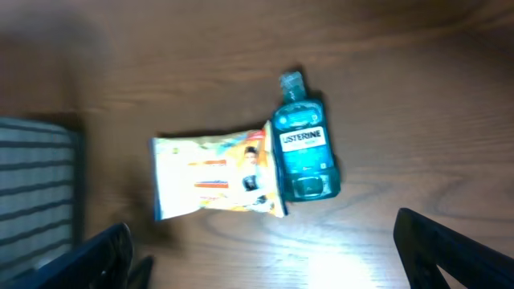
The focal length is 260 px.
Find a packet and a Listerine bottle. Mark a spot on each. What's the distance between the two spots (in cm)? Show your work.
Packet: at (214, 169), depth ≈ 37.1 cm
Listerine bottle: at (309, 179), depth ≈ 34.0 cm
Offset across the image ≈ 12.8 cm
Depth offset = 37.1 - 34.0 = 3.1 cm
Distance = √(offset across the image² + depth offset²) = √(12.8² + 3.1²) = 13.2 cm
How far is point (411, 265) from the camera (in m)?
0.083
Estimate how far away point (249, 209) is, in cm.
36.0
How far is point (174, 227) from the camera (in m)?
0.444
